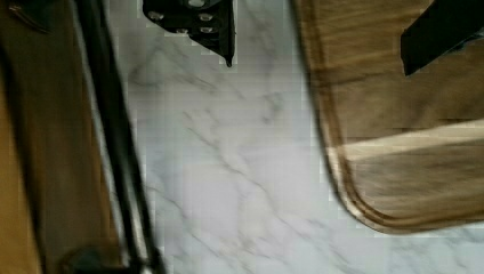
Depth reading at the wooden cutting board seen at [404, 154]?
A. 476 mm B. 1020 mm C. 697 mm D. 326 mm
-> D
